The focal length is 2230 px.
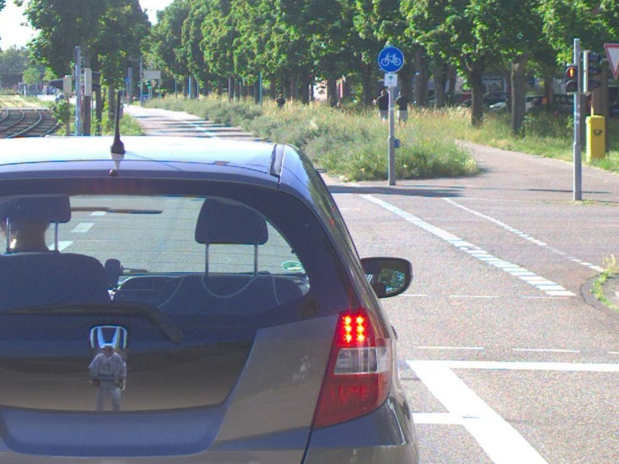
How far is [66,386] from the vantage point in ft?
18.9

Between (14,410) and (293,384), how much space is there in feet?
2.37

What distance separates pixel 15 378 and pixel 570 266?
20919mm

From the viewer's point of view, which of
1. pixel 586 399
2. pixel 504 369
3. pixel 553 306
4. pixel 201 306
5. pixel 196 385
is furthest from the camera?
pixel 553 306

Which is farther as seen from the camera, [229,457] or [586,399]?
[586,399]

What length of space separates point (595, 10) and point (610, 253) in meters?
26.7

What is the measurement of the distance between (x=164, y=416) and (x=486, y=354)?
10654mm

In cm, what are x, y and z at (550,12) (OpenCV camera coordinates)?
(718, -651, 6661)

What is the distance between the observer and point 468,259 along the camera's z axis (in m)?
27.6

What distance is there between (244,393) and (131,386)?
0.30m

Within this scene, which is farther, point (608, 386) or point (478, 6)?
point (478, 6)

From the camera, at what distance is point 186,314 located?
282 inches

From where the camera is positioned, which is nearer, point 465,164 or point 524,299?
point 524,299

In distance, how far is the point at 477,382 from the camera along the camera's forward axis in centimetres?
1432

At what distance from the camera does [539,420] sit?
12406mm

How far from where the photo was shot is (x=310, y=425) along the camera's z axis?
5784 millimetres

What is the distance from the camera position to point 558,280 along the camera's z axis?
2411 cm

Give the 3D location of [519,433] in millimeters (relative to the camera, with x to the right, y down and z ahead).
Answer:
(1108, 1057, 11848)

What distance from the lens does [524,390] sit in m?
13.8

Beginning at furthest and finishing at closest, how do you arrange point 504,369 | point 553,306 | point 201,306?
point 553,306 > point 504,369 > point 201,306

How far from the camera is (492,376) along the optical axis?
48.2 ft

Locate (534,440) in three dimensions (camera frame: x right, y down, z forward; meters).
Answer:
(1.16, 1.07, 11.63)

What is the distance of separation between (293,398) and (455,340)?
37.9 ft
